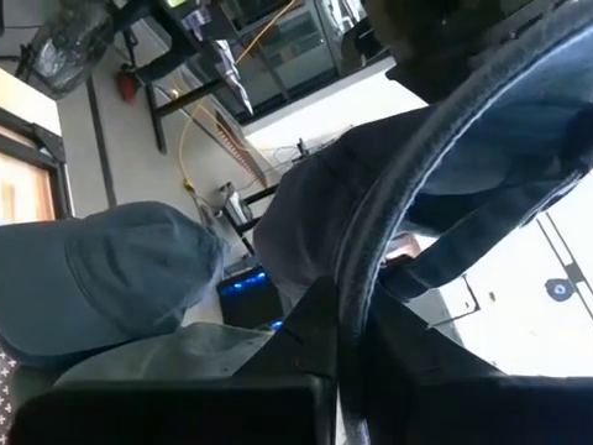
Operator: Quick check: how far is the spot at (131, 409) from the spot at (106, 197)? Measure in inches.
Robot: Roughly 101.9 in.
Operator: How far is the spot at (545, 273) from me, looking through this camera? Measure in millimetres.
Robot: Roughly 3381 mm.
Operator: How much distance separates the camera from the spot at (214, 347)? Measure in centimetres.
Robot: Roughly 41.2 cm.
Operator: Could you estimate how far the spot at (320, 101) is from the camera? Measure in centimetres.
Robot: Roughly 527.5 cm.
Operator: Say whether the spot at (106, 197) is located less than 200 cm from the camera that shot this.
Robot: No.
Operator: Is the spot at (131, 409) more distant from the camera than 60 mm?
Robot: No.
